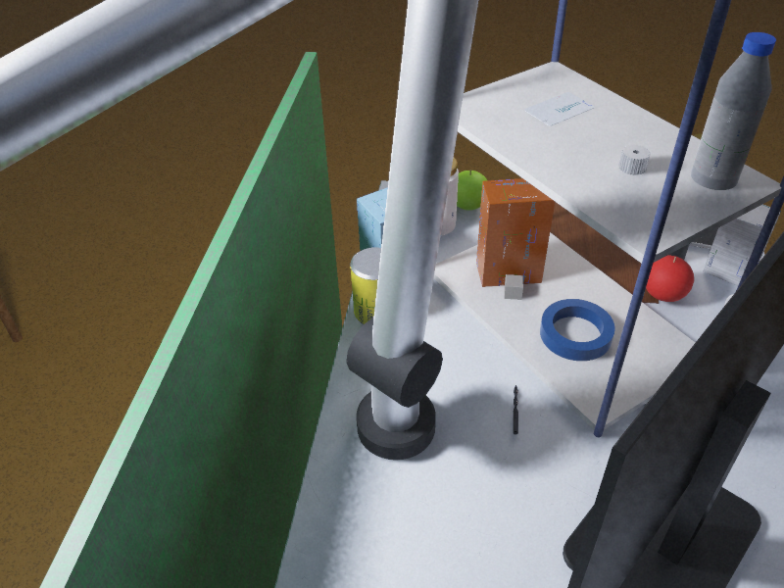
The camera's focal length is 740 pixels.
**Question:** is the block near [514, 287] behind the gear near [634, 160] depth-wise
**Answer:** yep

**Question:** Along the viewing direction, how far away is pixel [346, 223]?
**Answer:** around 2525 millimetres

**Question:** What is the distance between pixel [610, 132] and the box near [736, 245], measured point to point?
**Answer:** around 361 millimetres

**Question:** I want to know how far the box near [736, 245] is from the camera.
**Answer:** around 1194 millimetres

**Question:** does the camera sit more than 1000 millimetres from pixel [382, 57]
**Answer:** yep

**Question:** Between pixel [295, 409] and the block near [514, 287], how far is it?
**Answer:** around 481 millimetres

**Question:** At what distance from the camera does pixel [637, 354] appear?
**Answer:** around 1113 millimetres

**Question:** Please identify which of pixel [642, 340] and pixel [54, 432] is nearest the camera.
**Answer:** pixel [642, 340]

